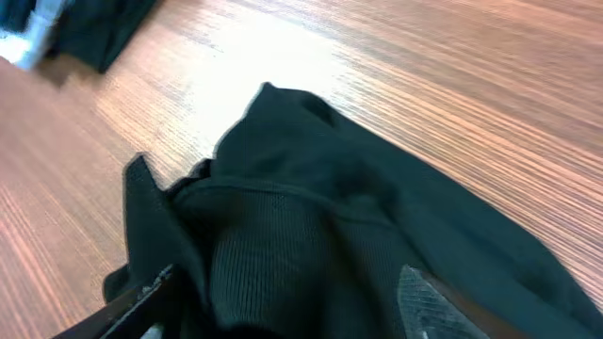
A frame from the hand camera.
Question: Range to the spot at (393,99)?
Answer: 19.0 cm

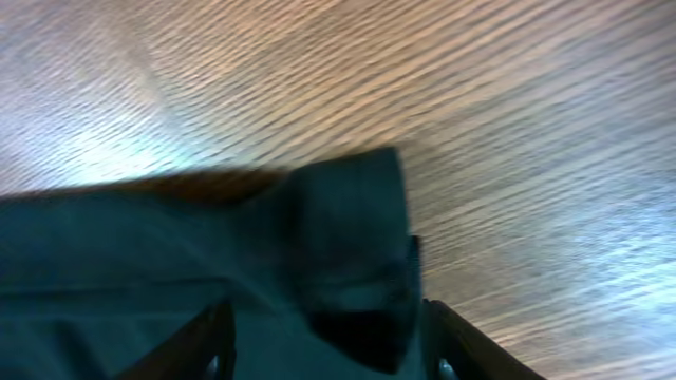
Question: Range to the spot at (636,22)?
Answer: 10.4 cm

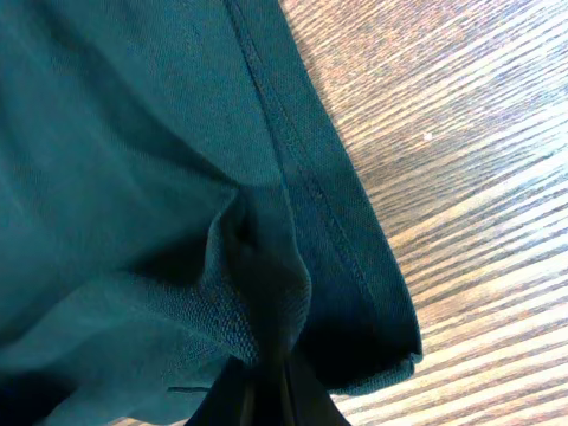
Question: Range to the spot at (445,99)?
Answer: 13.0 cm

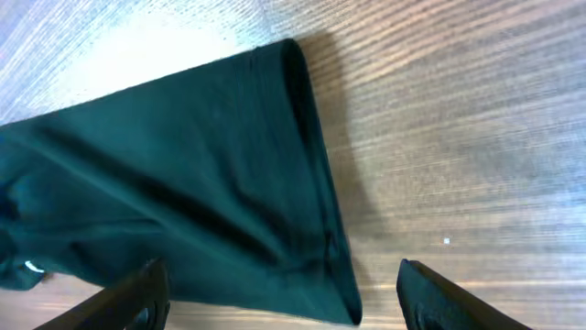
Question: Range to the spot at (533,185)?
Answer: 13.3 cm

